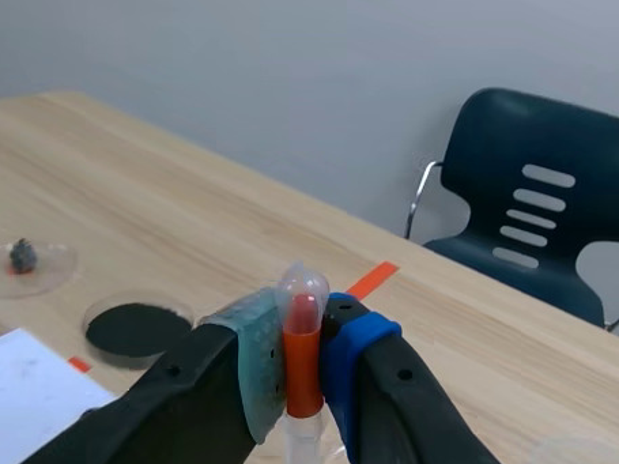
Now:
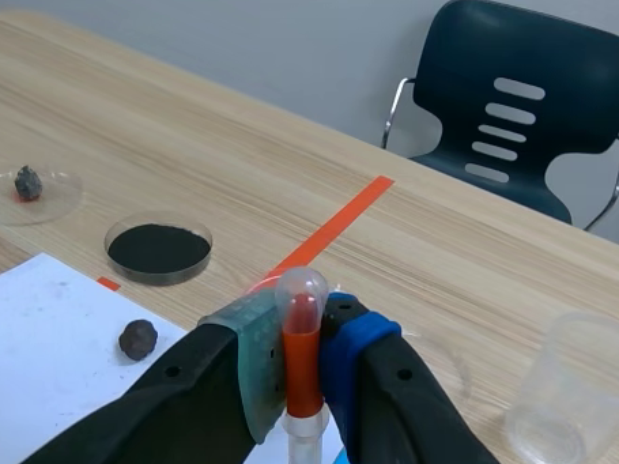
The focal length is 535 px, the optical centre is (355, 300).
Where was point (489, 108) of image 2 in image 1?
[517, 193]
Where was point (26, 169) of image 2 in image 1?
[22, 241]
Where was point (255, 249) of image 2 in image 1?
hidden
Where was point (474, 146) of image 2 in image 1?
[502, 230]
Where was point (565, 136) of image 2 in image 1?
[596, 224]
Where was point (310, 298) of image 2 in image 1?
moved
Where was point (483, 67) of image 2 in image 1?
[512, 154]
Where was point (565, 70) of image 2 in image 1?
[595, 159]
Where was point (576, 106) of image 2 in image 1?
[607, 195]
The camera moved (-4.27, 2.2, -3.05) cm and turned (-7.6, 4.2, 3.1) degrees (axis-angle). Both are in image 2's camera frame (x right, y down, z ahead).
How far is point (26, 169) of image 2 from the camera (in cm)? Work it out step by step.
In image 1: (22, 241)
Lens distortion: small
Corrected for the turn = (22, 241) rotated by (7.6, -4.2, -3.1) degrees = (-48, 183)
Shift in x = -48 - 26 = -74 px
Pixels from centre = -48 - 355 = -403 px
Depth = (focal length * move right - pixels from centre * move ahead) / shift = (535 * (-4.27) - (-403) * (-3.05)) / (-74) = (-2284.45 - 1229.15) / (-74) = -3513.6 / (-74) = 47.5 cm
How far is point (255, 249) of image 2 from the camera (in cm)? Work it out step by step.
In image 1: hidden, so can't triangulate
Depth ≈ 48.9 cm
